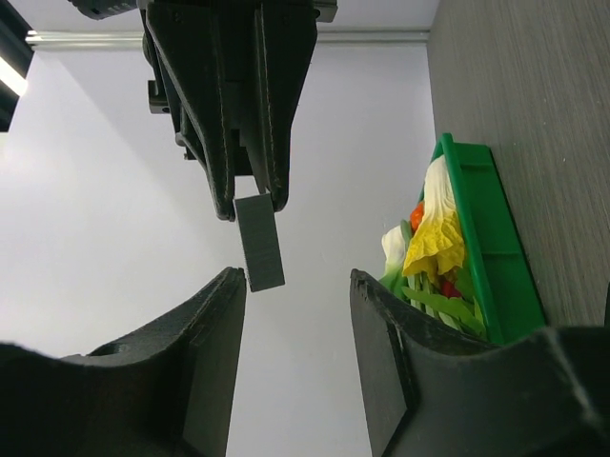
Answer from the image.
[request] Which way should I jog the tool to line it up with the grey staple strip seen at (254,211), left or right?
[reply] left
